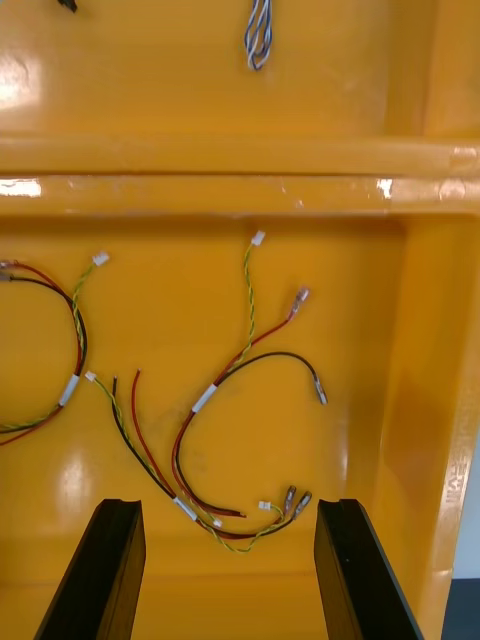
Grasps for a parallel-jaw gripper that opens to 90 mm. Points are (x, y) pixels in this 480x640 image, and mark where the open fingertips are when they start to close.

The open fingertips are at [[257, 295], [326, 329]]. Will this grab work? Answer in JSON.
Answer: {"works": false, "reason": "slips"}

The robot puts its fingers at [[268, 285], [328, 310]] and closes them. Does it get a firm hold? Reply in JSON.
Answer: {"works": true}

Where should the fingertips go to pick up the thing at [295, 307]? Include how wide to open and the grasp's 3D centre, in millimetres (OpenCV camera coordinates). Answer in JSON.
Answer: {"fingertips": [[278, 291], [319, 305]], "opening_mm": 28, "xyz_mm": [41, -13, 244]}

